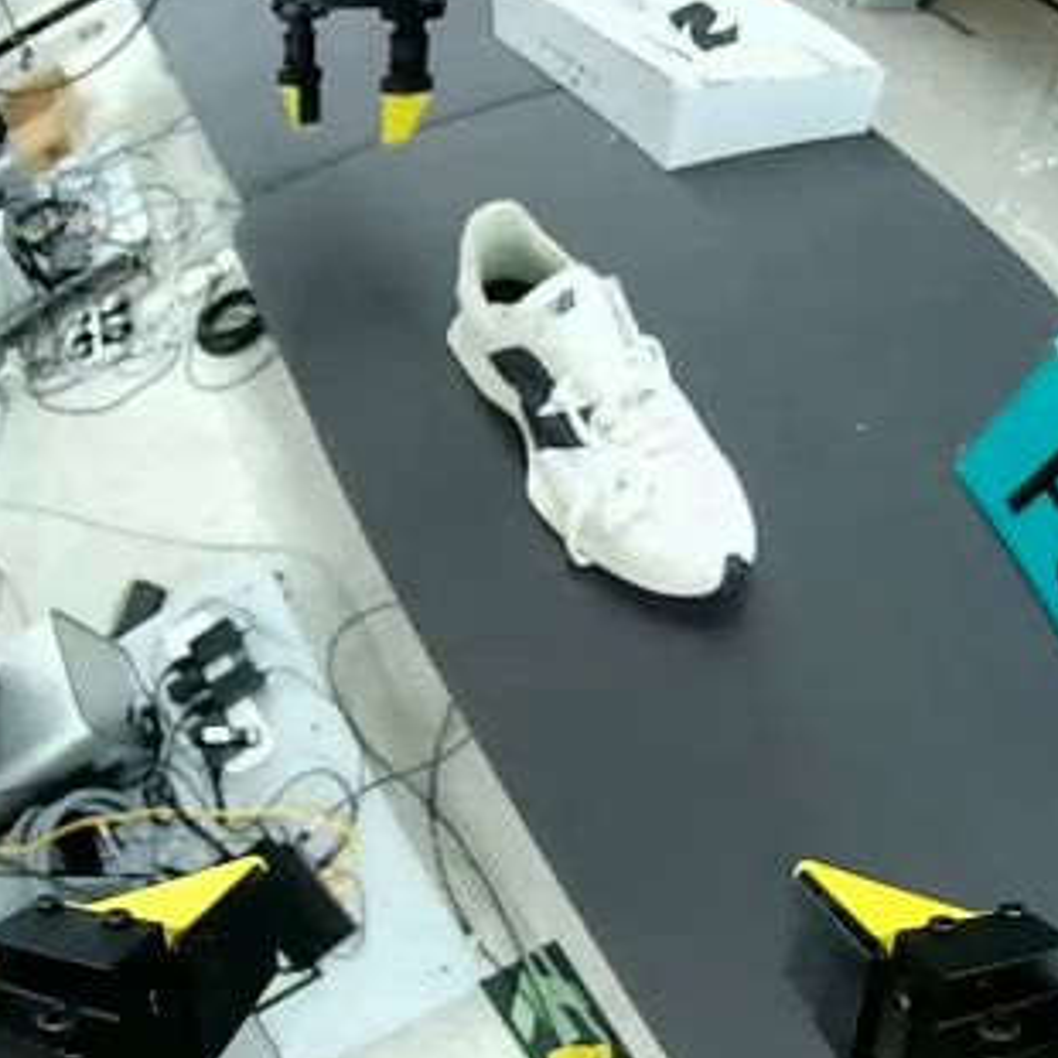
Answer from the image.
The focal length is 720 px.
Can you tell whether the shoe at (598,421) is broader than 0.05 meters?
yep

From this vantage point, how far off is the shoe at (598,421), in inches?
16.2

